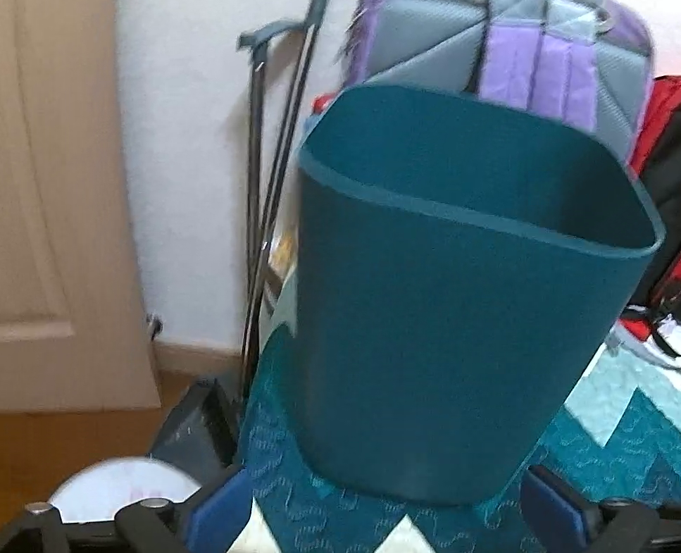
Can you tell how far the backpack located at column 506, row 41 is from the camera? A rough figure will do. Say it as you would aloud.
seventeen inches
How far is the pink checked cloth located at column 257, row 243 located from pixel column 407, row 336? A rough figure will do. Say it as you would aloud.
no pink checked cloth in view
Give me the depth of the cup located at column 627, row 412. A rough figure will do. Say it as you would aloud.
not in the image
